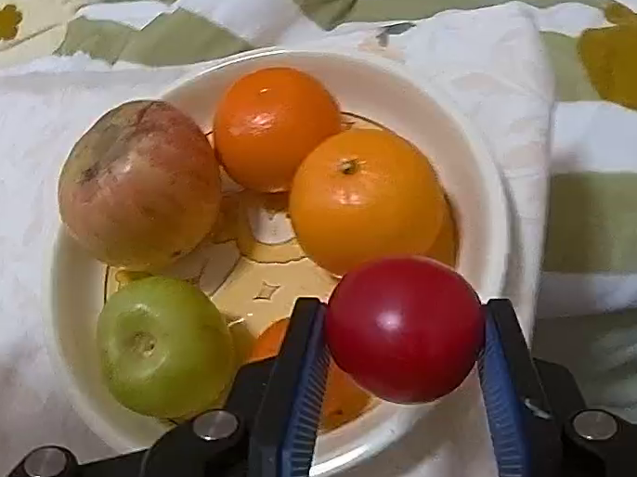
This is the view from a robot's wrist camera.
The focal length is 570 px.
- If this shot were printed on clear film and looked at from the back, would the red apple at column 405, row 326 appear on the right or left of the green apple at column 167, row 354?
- left
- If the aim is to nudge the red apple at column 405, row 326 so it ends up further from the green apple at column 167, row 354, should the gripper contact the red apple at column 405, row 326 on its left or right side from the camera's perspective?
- left
